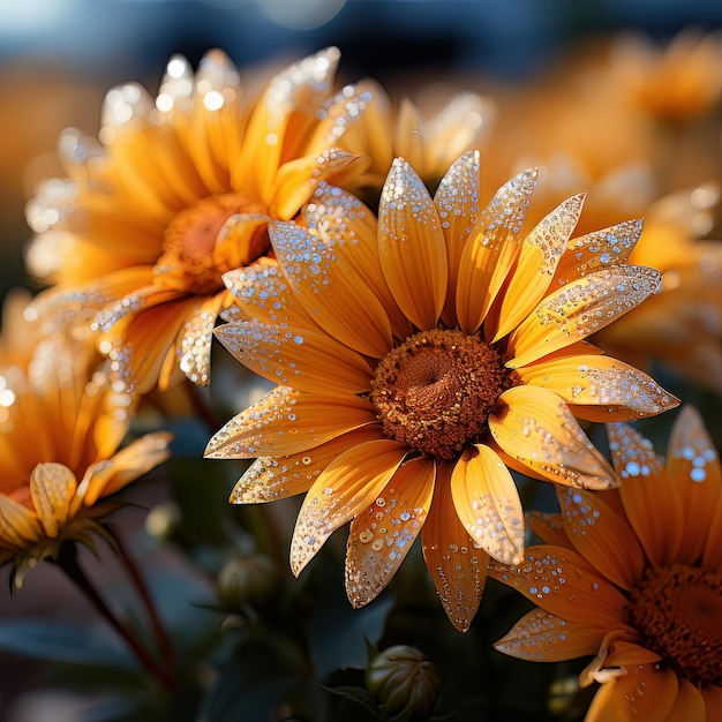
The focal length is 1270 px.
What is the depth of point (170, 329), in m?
0.217
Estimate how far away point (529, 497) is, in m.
0.233
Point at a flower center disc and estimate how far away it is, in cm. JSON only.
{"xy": [438, 391], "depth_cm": 20.4}
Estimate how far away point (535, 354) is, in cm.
19.3
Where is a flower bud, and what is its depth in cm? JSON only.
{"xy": [403, 684], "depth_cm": 20.1}
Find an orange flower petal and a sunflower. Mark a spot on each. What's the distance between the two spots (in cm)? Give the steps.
Orange flower petal: at (458, 219), depth ≈ 20.5 cm
Sunflower: at (428, 370), depth ≈ 20.9 cm
Gap in the image plane ≈ 2.5 cm
Depth gap = 20.9 − 20.5 = 0.4 cm
Total distance = √(gap in the image plane² + depth gap²) = √(2.5² + 0.4²) = 2.5 cm
